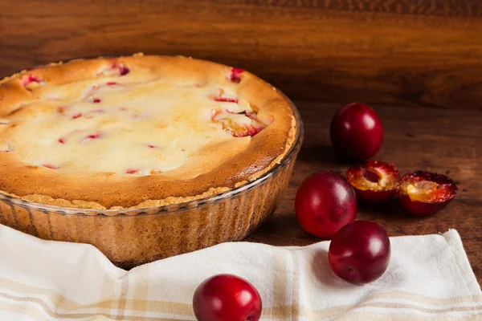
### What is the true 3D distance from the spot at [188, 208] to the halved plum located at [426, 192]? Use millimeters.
Approx. 205 mm.

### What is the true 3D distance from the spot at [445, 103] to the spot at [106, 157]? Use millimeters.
Approx. 370 mm.

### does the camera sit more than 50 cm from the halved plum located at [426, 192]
Yes.

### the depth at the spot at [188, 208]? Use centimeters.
Approx. 68.5 cm.

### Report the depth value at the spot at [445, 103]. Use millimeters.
Approx. 951 mm.

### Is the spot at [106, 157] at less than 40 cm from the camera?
No.

